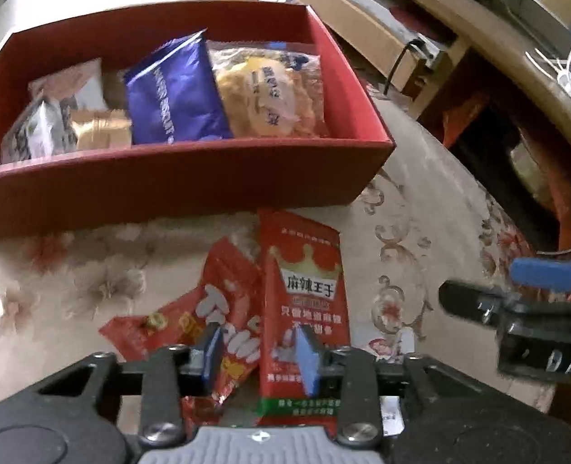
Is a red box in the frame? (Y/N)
Y
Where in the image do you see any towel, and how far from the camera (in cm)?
No towel in view, so I can't say.
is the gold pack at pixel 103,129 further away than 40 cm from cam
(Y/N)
N
